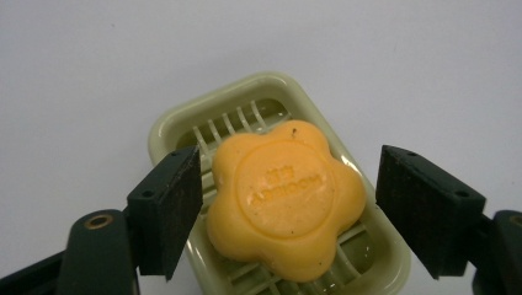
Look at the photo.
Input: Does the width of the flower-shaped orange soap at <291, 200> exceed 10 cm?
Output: no
